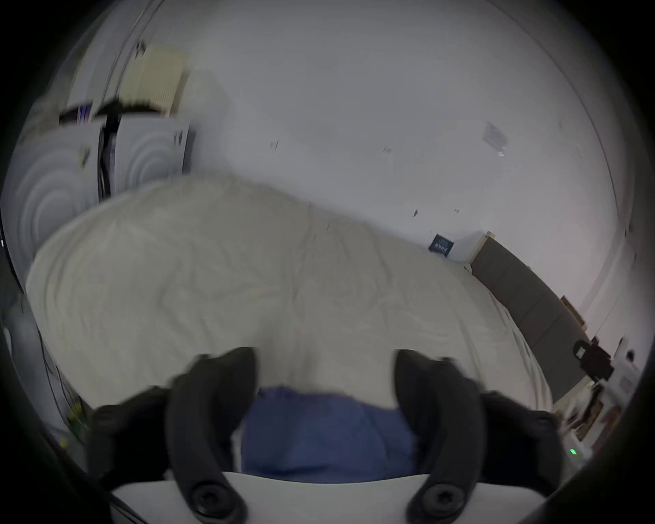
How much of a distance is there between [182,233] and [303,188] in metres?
0.845

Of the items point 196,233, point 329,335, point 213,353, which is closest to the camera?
point 213,353

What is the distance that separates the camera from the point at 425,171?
1009 millimetres

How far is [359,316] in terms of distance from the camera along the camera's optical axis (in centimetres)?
42.5

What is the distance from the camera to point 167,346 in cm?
20.4

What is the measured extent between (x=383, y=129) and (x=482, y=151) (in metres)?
0.704

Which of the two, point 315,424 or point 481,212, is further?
point 481,212

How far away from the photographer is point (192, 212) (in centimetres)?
49.7

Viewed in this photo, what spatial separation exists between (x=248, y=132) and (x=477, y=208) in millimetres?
1597

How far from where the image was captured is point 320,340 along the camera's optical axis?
0.336m

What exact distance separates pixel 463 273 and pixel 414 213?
0.505 metres

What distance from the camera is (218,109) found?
2.827ft

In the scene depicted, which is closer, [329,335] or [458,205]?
[329,335]

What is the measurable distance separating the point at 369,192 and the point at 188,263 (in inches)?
40.77

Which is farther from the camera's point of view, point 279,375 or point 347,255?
point 347,255

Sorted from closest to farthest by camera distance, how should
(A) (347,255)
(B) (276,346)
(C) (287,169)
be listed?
(B) (276,346) → (A) (347,255) → (C) (287,169)

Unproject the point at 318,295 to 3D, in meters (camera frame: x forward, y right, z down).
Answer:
(0.428, -0.020, 0.073)

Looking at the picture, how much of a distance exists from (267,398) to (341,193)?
1107mm

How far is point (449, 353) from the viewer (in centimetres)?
42.6

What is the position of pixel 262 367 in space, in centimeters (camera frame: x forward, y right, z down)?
(25.2, -9.8, 15.6)

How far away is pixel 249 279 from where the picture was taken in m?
0.386

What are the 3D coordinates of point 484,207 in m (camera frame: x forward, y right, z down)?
(1.063, 1.129, -0.397)

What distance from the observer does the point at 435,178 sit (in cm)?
102.2
